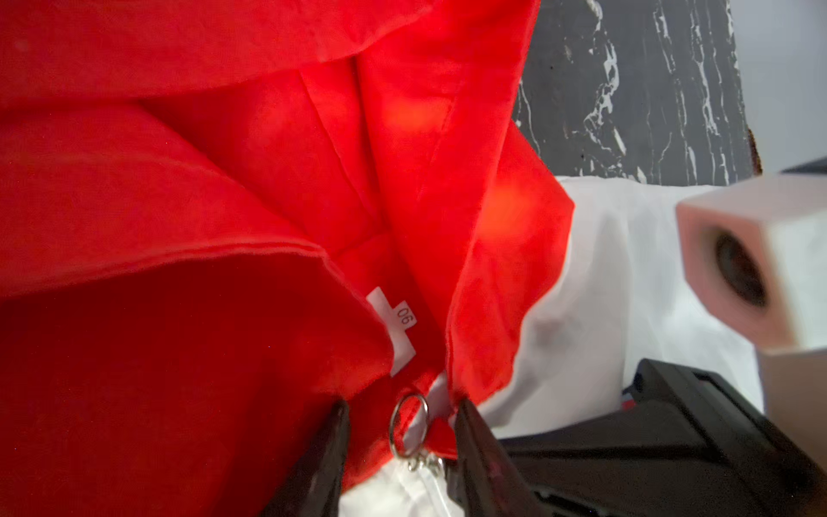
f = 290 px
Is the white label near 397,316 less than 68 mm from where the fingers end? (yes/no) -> yes
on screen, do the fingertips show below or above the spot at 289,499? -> above
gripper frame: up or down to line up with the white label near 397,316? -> up
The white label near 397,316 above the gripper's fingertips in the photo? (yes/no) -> yes
